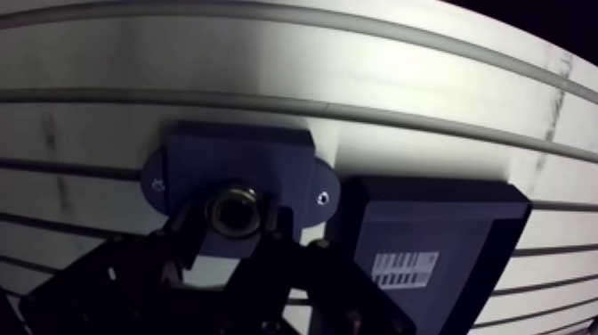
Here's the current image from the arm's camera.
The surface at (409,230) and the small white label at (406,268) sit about 3.5 cm from each other.
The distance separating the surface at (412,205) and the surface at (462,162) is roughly 5.8 cm.
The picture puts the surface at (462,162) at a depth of 20.5 cm.
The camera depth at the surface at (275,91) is 17.8 cm.
